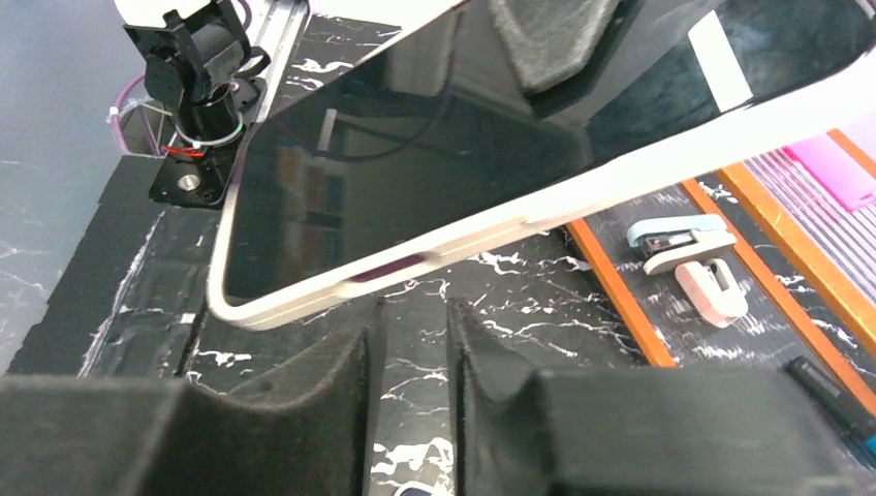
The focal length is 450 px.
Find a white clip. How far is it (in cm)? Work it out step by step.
Location: (707, 279)
Endpoints: (695, 261), (732, 322)
Span in the image = √((732 − 695)² + (322 − 261)²) = 71 px
Physical span ≈ 6.4 cm
Depth = focal length × physical span / span in the image = 450 × 6.4 / 71 = 40.6 cm
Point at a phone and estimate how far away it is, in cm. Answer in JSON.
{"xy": [411, 169], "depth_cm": 10.1}
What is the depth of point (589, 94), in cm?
8.7
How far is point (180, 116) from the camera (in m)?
0.431
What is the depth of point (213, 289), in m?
0.115
